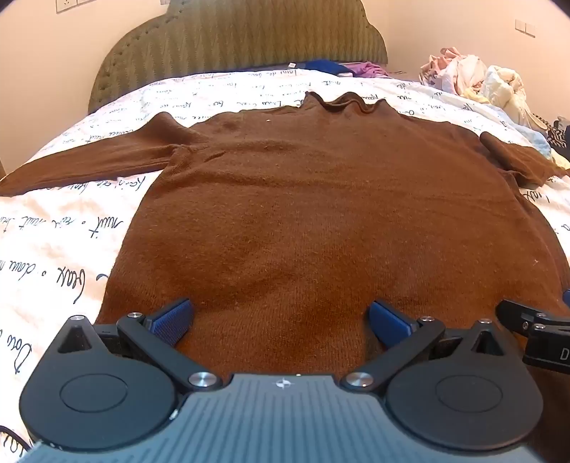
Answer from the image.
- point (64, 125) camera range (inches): 27.6
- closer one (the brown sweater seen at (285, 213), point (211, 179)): brown sweater seen at (285, 213)
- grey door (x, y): grey door not found
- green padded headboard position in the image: (242, 38)
